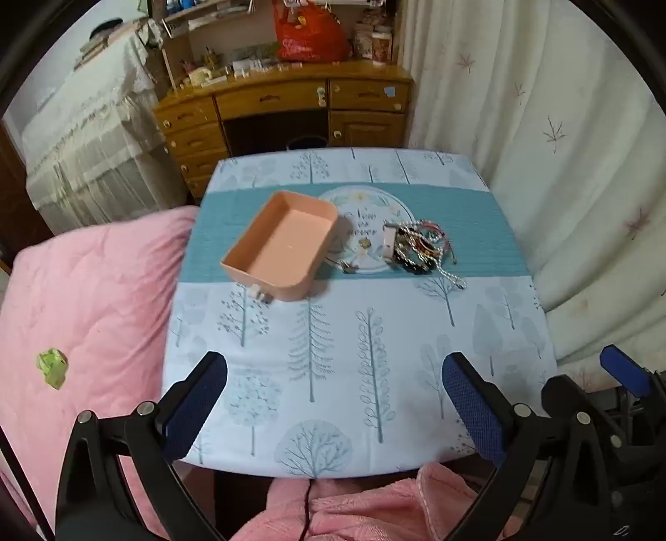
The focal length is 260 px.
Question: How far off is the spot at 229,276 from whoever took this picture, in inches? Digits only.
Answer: 15.2

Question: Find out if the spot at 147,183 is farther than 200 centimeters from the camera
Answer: no

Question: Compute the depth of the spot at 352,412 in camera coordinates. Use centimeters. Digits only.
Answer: 30.0

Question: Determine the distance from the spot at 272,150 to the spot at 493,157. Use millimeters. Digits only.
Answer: 1266

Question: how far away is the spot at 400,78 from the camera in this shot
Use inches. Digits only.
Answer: 29.9

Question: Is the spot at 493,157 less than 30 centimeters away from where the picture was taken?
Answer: no

